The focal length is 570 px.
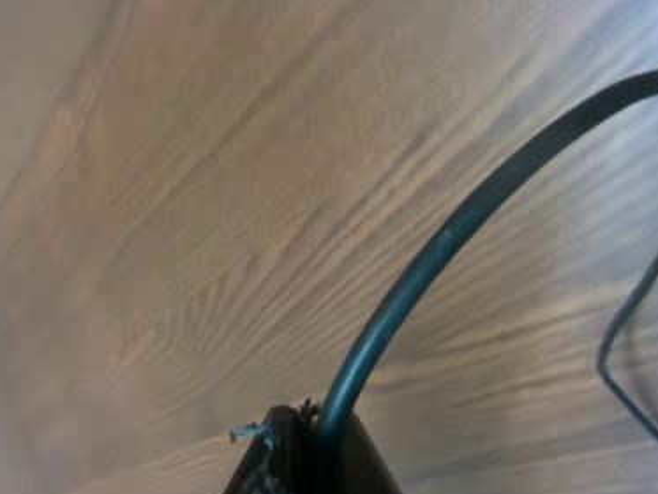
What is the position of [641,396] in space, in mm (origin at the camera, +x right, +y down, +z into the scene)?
(160, 76, 295)

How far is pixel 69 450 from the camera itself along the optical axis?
79.1cm

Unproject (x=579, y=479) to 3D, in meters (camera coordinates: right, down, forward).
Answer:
(0.142, 0.132, 0.328)

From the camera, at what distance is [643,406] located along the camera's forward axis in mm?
296

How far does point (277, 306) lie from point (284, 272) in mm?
31

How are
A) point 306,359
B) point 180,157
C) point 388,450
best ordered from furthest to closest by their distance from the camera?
1. point 180,157
2. point 306,359
3. point 388,450

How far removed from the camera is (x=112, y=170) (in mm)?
551

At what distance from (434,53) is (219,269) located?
0.259 meters

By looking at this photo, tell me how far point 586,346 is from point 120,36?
43.9 centimetres

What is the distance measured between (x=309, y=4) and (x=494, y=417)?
283mm

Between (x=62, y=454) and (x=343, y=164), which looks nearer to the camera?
(x=343, y=164)

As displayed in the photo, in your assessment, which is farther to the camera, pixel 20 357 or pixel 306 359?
pixel 20 357

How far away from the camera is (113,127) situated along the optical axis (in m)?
0.534

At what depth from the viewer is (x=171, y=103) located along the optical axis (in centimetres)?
47.1

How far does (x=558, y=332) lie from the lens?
12.37 inches

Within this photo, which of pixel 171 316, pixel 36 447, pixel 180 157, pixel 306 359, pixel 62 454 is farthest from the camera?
pixel 36 447

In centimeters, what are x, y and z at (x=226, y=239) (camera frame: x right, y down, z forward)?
(-8.4, -0.7, 46.9)

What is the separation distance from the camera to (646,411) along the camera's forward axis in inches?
11.63

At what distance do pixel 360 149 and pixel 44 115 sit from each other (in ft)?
1.313

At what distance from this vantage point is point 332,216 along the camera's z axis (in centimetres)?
39.4

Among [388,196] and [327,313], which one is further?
[327,313]

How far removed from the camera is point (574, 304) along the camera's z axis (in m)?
0.305

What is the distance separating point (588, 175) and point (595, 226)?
2.6cm
